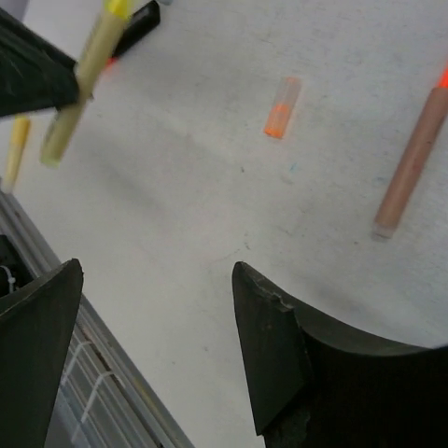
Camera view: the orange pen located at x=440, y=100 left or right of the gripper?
right

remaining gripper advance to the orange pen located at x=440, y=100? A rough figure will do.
9 centimetres

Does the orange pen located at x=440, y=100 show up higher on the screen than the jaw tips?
yes

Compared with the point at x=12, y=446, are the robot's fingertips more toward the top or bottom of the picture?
top

